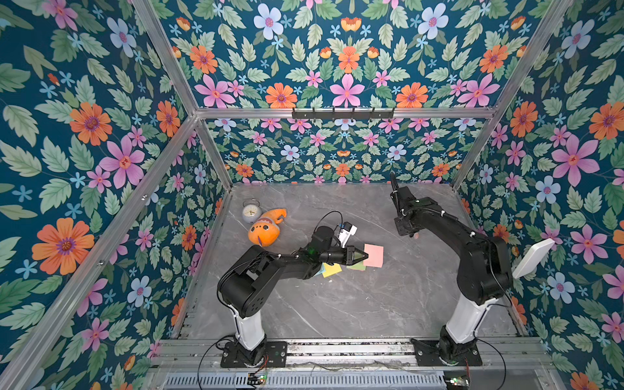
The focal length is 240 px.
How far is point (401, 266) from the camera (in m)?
0.94
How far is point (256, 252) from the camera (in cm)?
53.4
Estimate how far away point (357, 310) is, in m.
0.84
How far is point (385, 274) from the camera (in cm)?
92.7
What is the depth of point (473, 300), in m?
0.51
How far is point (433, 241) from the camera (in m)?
1.02
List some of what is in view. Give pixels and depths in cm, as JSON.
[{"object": "small white alarm clock", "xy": [251, 210], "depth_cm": 106.9}]
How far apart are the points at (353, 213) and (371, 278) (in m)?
0.32
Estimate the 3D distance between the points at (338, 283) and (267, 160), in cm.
66.2
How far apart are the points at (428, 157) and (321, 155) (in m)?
0.51
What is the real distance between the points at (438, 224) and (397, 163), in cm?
62.3
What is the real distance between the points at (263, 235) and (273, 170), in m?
0.39
